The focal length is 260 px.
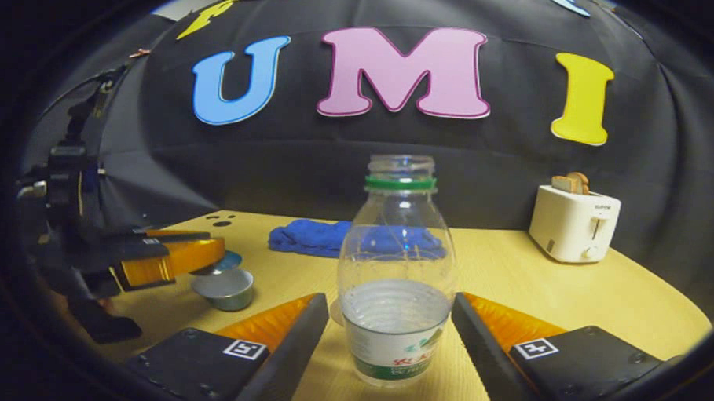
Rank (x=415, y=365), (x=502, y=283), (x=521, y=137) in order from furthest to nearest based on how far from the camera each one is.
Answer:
(x=521, y=137)
(x=502, y=283)
(x=415, y=365)

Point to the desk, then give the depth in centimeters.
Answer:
(554, 295), 26.1 centimeters

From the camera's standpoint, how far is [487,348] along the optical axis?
0.08 metres

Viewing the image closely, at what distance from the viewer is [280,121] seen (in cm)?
56.3

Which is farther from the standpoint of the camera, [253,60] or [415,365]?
[253,60]

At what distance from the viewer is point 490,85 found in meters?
0.45

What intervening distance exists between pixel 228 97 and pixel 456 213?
2.312ft

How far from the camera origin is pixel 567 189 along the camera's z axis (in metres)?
0.38

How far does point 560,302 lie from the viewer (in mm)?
240

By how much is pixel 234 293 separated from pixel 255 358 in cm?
21.2

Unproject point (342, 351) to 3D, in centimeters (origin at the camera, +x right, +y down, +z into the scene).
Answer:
(-1.9, 16.7, 20.4)

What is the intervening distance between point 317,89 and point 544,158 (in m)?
0.58

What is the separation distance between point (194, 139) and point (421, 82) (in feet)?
2.07

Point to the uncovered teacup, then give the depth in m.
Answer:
[224,289], 0.250 m

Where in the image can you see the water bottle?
[397,278]

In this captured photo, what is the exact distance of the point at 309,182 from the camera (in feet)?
1.99

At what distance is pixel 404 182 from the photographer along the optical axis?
0.365 ft

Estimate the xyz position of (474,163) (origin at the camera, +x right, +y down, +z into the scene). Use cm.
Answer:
(26.7, -9.8, 51.9)

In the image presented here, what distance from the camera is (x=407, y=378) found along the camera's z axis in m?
0.13

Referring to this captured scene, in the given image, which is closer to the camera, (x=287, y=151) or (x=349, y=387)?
(x=349, y=387)
